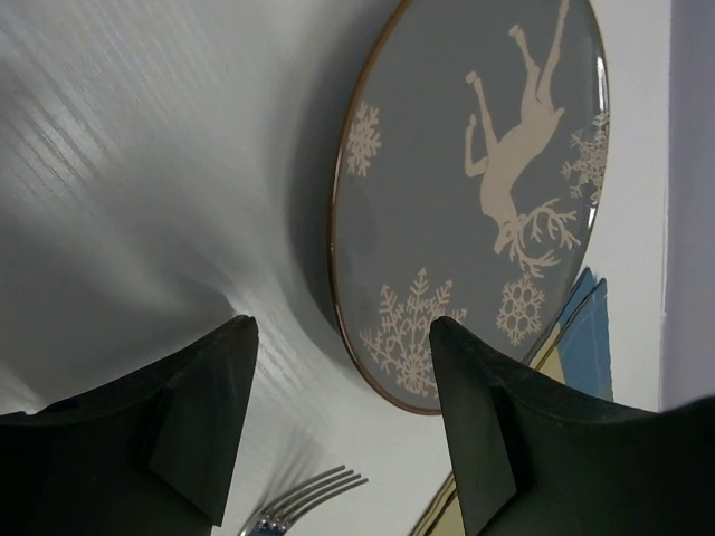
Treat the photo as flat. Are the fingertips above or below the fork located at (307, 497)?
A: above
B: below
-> A
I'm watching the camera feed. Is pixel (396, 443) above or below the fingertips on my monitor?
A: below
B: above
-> A
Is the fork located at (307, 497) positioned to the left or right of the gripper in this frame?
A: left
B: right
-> A
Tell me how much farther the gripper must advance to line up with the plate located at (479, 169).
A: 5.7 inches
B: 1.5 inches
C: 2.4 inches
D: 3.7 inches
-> D
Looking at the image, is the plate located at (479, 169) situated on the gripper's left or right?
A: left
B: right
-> B
